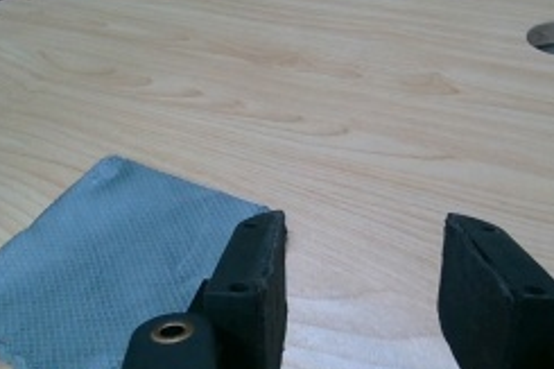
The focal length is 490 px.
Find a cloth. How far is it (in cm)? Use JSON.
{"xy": [107, 265], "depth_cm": 24.3}
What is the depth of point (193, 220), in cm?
25.2
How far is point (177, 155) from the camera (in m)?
0.30
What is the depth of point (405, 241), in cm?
23.3
